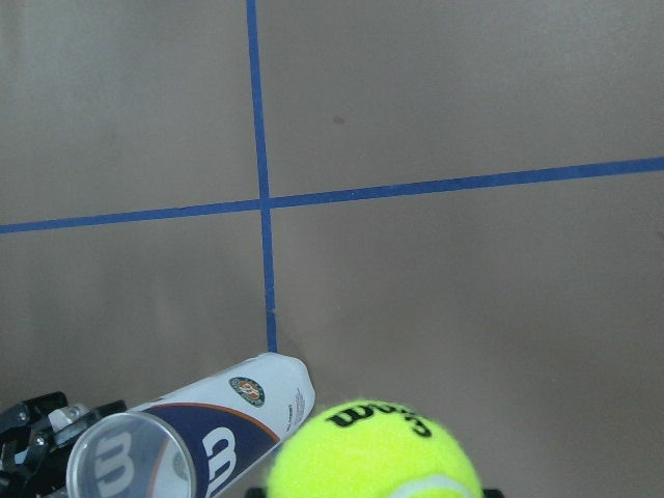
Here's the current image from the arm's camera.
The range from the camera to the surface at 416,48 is 416 millimetres.
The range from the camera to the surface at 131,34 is 513 millimetres.
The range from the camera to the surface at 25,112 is 561 millimetres.
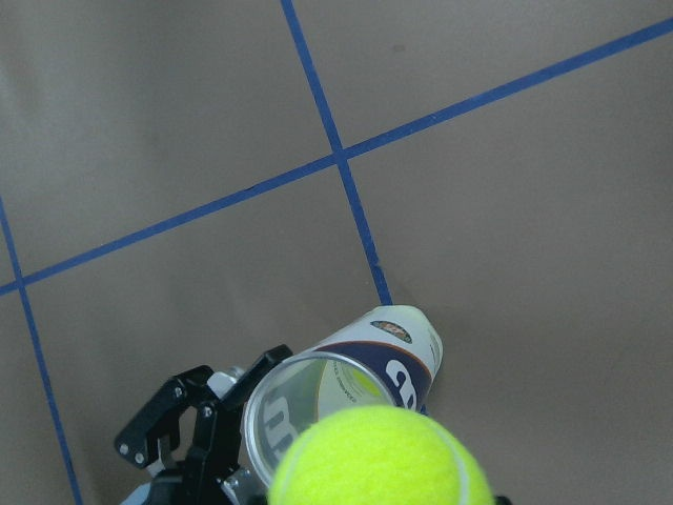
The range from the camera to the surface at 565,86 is 379 millimetres.
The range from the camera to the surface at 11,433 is 559 millimetres.
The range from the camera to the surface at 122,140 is 502 millimetres.
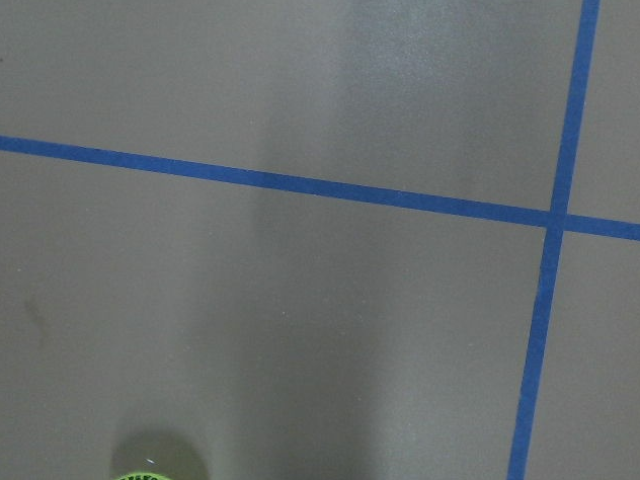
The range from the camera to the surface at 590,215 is 283 millimetres.
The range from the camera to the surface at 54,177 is 318 millimetres.
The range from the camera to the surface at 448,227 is 292 millimetres.
